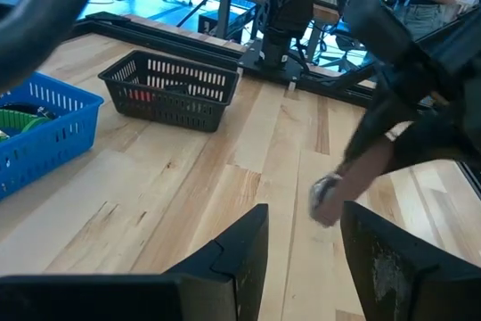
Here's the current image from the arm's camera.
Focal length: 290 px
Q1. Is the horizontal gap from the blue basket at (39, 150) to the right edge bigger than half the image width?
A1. yes

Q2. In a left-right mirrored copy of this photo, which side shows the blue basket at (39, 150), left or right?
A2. right

